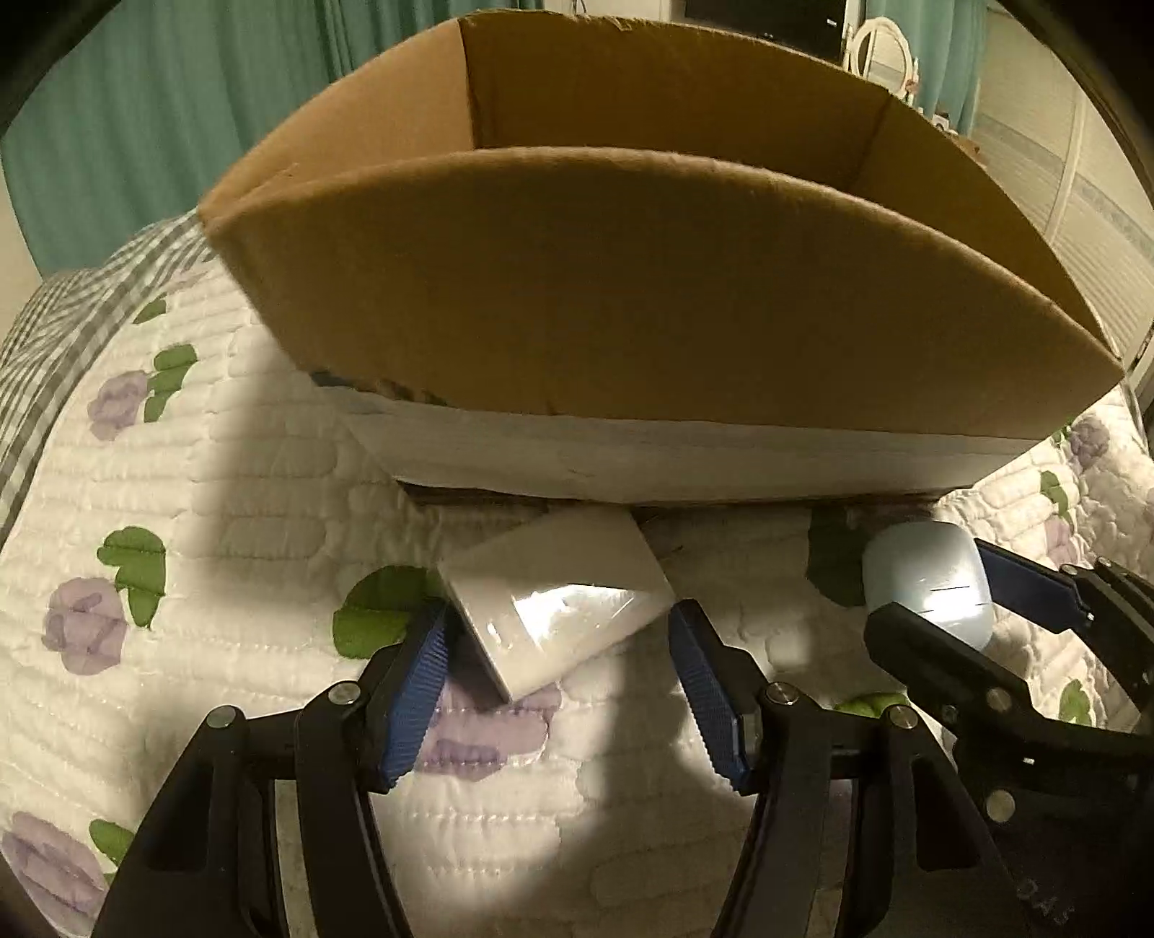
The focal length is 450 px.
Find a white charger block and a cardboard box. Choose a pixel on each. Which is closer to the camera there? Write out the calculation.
White charger block: at (567, 584), depth ~ 10.5 cm
Cardboard box: at (598, 258), depth ~ 4.5 cm
Comparison: 4.5 < 10.5
Closer to the camera: cardboard box
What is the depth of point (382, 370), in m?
0.063
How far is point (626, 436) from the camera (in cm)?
8.0
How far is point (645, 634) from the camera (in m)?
0.116
